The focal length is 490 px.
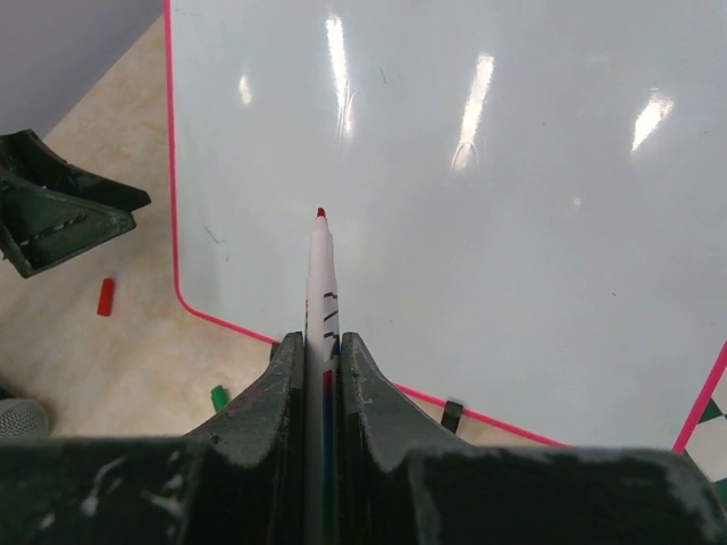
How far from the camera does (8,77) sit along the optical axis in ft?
2.03

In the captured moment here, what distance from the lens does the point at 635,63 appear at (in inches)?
10.35

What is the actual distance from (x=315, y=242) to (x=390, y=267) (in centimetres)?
19.7

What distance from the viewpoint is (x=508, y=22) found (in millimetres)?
280

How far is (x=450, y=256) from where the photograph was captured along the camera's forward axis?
1.115 feet

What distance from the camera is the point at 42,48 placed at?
0.64 m

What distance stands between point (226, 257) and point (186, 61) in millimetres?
158

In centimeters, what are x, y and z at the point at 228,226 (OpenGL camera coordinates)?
(-11.3, 3.9, -40.8)

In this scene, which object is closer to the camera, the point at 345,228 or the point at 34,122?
the point at 345,228

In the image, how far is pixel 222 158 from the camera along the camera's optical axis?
0.39m

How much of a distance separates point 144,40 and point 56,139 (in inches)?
7.48

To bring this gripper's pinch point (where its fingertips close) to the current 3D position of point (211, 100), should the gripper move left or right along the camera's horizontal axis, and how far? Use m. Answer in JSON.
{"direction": "left", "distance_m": 0.106}

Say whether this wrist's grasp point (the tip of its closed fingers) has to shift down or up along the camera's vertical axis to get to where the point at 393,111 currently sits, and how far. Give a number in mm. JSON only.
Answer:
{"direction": "up", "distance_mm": 126}

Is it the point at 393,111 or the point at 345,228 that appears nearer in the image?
the point at 393,111

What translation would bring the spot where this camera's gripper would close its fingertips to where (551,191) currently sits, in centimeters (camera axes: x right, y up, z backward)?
(12.4, 7.0, -15.2)

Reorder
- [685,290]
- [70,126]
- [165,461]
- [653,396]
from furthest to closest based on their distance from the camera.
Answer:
[70,126] > [653,396] > [685,290] > [165,461]

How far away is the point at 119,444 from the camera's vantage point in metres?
0.03

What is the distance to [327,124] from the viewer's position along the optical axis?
13.48 inches

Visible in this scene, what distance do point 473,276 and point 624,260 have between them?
0.298ft

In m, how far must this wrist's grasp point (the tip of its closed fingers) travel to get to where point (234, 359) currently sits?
0.33

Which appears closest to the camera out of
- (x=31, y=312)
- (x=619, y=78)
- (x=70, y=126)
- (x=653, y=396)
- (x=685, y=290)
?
(x=619, y=78)

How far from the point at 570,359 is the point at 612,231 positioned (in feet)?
0.30

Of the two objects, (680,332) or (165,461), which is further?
(680,332)

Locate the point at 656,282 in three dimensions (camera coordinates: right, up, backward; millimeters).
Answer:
(172, -6, -295)

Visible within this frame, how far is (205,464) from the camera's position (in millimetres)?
33

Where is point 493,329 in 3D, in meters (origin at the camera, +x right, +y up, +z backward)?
(0.090, -0.040, -0.346)

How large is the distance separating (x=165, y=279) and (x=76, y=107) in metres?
0.33
